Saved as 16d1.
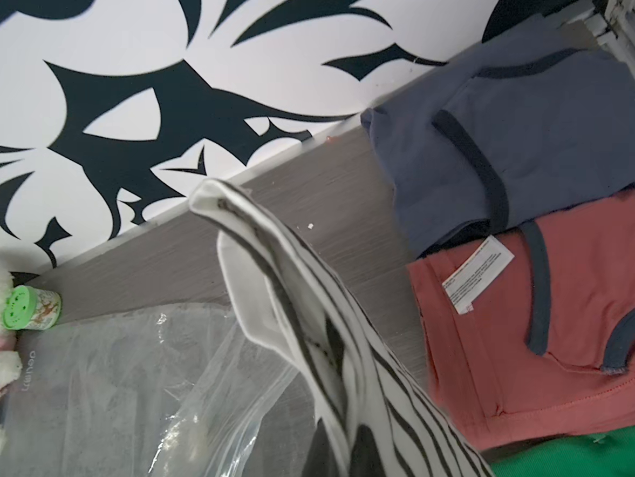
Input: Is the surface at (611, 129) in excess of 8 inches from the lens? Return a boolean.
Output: True
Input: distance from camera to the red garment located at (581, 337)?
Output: 12.0 inches
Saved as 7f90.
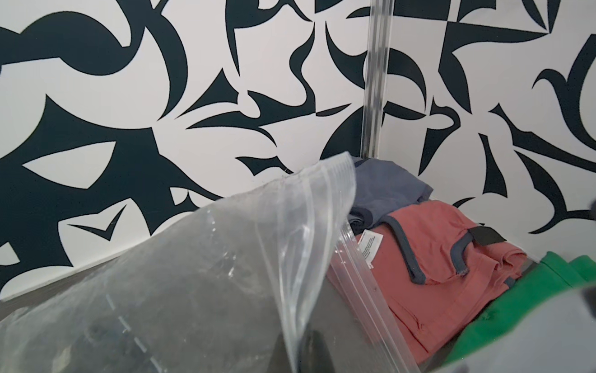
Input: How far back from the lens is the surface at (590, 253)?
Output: 19.5 inches
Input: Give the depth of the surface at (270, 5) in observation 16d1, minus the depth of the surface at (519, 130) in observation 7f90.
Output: -5.9 inches
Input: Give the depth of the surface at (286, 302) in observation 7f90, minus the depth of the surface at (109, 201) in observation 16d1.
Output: -20.0 inches
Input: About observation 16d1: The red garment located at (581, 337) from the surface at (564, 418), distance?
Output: 2.8 inches
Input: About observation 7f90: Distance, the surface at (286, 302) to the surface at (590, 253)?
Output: 24.4 inches
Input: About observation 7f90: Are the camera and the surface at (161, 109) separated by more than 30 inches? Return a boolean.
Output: False
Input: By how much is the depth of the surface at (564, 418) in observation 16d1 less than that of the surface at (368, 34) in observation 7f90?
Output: 15.2 inches
